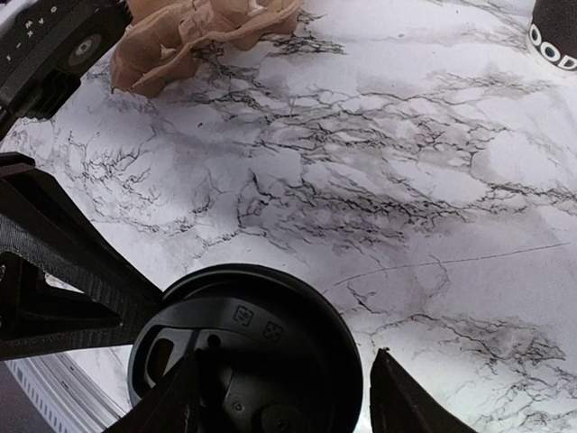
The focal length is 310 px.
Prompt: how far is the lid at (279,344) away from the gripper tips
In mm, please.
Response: 18 mm

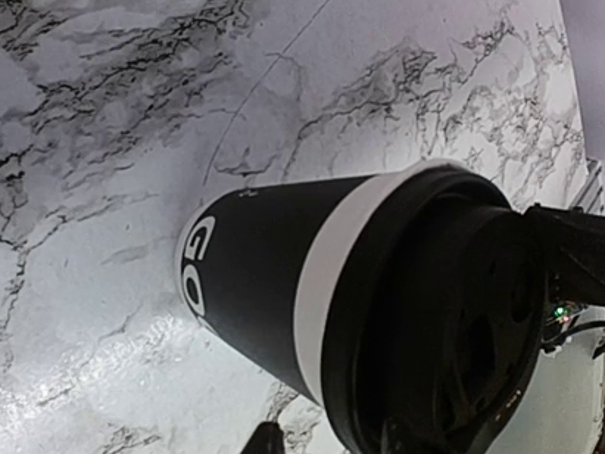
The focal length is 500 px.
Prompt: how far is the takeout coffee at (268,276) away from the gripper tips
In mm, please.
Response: 49 mm

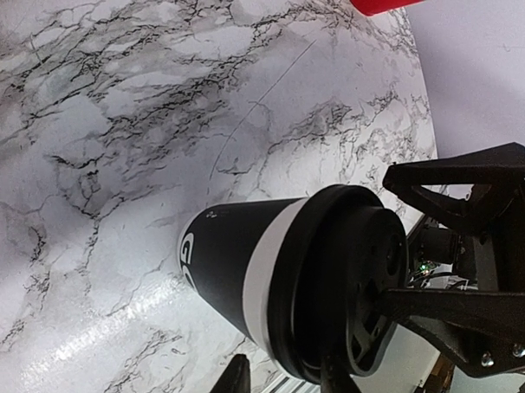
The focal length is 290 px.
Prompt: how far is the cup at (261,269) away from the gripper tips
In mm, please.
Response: 35 mm

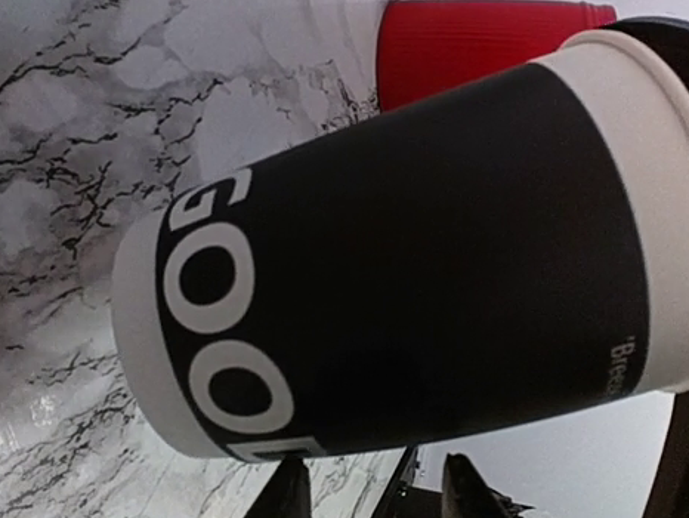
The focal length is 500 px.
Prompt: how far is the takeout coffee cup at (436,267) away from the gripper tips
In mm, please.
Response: 51 mm

